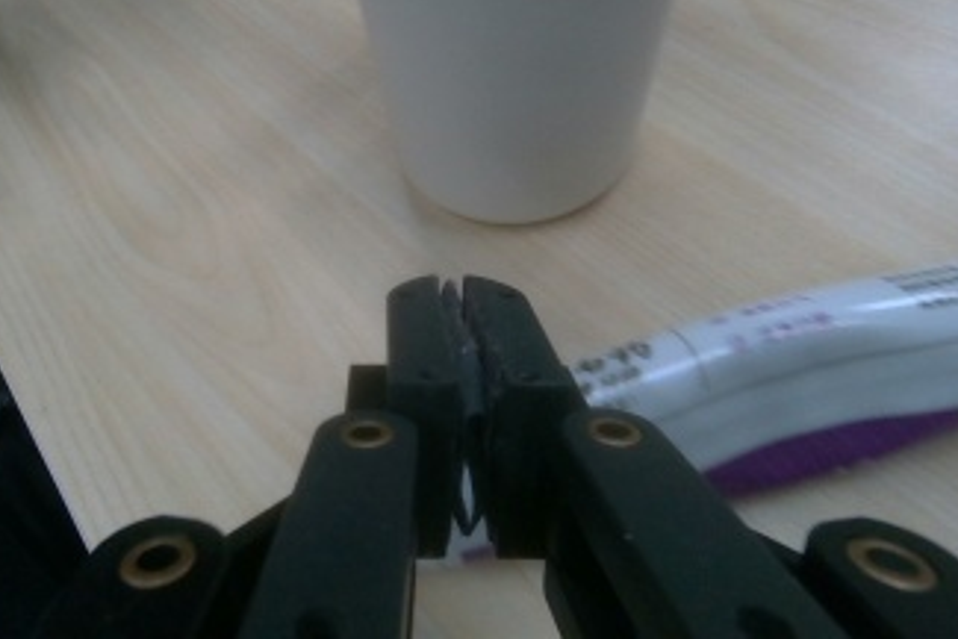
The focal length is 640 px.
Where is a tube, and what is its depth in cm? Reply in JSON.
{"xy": [829, 354], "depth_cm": 11.7}
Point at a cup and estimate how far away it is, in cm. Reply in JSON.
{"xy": [520, 66], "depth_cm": 13.0}
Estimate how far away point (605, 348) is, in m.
0.156
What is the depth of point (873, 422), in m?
0.120
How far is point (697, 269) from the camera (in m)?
0.163
